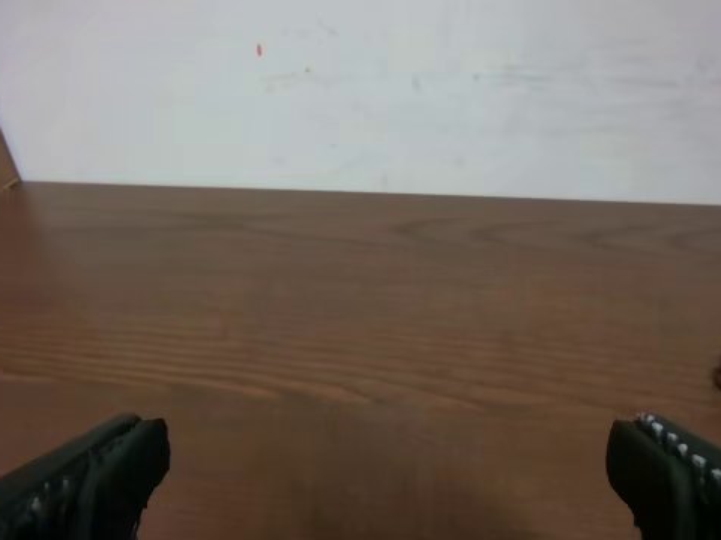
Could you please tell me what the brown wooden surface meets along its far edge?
A whitish, marked surface.
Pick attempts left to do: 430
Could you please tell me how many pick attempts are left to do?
There are 430 pick attempts left to do.
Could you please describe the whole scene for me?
A brown surface with visible wood grain fills most of the view, with a whitish, lightly marked surface behind it. Two dark gripper fingers reach in from the lower corners, and the space between them looks empty. A small dark object is partly visible at the right edge.
Distance from the pale wall at (433, 90) to the point at (588, 255)? Reply in plain English.
It comes to 249 mm.
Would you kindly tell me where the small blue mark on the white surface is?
The small, clearly coloured mark on the white surface is red rather than blue, and it is left of centre near the top.
The point at (205, 293) from the point at (29, 416), distance? Reply in plain English.
Somewhere around 156 mm.
